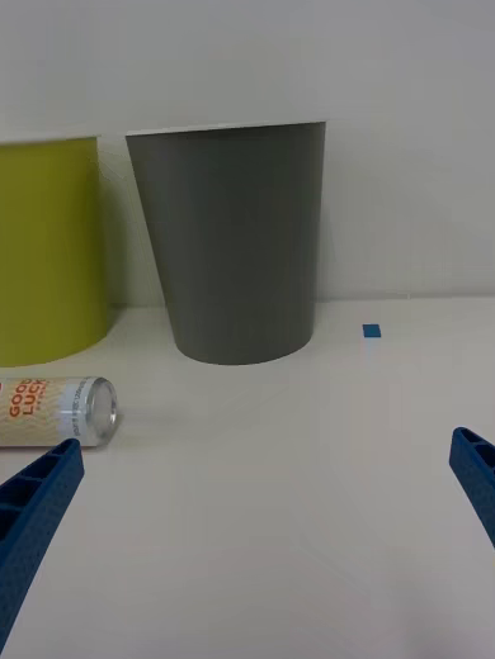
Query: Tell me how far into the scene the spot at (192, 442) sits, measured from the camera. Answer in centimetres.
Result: 39.3 cm
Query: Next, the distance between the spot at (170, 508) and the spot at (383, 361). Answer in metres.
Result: 0.259 m
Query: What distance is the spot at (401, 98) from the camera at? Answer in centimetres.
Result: 54.7 cm
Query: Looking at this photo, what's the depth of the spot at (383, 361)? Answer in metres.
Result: 0.490 m
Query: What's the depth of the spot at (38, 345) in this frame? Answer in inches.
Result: 21.3 in
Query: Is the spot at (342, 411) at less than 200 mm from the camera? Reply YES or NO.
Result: NO
